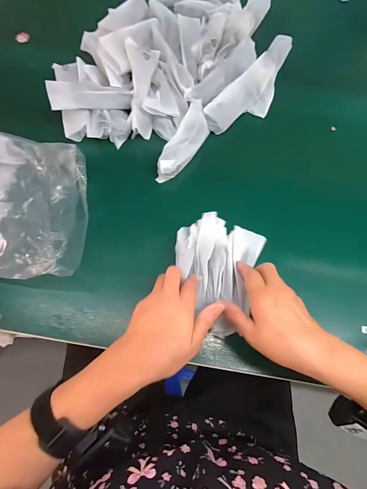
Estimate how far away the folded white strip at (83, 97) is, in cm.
42.1
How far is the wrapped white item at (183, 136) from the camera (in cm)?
43.1
